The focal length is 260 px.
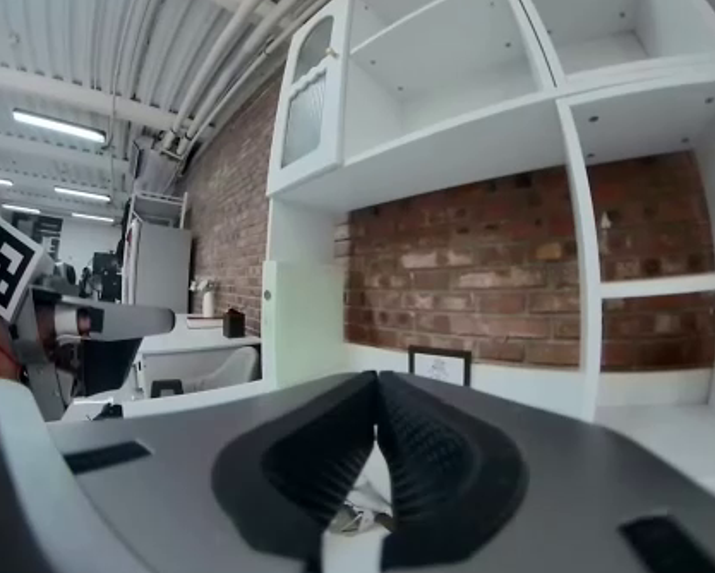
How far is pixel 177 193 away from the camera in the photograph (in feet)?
11.389

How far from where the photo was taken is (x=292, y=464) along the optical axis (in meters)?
0.070

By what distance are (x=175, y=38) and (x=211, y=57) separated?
28.11 inches

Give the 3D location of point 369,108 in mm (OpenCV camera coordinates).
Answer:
(24, -444, 549)

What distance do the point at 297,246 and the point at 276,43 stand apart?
1.530 meters

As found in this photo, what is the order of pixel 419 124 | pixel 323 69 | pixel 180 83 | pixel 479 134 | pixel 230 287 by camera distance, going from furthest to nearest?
pixel 180 83 > pixel 230 287 > pixel 419 124 > pixel 323 69 > pixel 479 134

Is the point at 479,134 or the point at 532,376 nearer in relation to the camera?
the point at 479,134

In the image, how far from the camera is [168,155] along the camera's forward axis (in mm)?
2604

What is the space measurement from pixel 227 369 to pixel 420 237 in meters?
0.859

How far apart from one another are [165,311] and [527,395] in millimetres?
619

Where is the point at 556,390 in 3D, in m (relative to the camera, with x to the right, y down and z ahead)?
(0.389, 0.224, 0.424)

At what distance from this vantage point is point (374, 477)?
334 mm

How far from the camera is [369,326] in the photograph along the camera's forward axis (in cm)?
86.2

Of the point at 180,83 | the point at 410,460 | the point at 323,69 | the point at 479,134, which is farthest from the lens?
the point at 180,83

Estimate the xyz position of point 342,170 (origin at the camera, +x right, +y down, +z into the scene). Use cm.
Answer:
(-3.6, -24.4, 50.8)

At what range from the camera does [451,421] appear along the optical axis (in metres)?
0.076

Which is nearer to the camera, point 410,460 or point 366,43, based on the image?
point 410,460

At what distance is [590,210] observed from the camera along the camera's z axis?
217 millimetres

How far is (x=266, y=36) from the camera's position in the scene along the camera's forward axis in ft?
3.807

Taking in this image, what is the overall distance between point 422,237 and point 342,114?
15.79 inches

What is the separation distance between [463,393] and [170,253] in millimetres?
2759

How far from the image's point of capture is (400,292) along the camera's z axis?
77.5cm

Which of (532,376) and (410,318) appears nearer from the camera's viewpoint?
(532,376)
